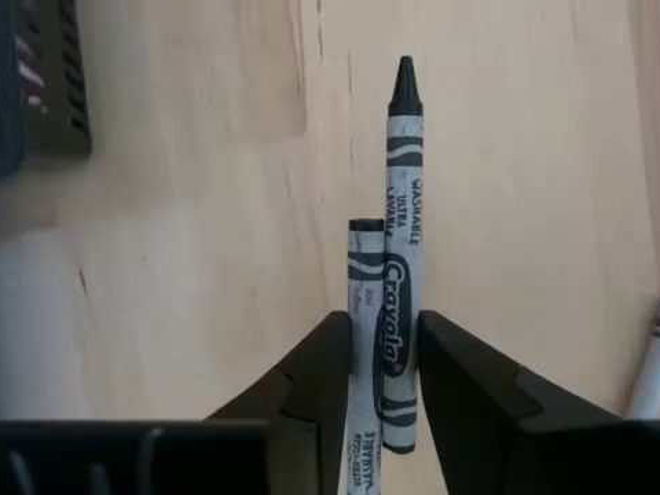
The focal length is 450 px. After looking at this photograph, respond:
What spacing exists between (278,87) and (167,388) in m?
0.111

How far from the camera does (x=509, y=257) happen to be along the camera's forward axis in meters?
0.147

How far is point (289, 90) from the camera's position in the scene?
0.151 meters

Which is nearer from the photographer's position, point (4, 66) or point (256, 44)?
point (4, 66)

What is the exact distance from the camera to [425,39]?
0.147m

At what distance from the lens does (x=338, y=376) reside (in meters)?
0.077

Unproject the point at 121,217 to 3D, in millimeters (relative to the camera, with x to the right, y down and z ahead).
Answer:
(-72, -10, 158)

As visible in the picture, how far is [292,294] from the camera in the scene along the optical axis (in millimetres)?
154

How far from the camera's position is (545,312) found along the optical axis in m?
0.146

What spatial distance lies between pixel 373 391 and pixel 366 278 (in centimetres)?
2.5

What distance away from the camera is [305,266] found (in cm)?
15.3

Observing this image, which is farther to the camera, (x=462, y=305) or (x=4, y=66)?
(x=462, y=305)

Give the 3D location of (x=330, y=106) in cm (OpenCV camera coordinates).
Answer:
(0.0, -4.7, 15.0)

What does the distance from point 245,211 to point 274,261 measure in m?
0.020

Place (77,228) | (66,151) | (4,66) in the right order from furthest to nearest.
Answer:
(77,228) → (66,151) → (4,66)

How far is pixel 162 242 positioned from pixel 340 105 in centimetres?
7.7

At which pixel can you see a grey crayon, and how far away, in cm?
(398, 261), 9.7 cm

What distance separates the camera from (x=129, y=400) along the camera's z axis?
16.0 cm
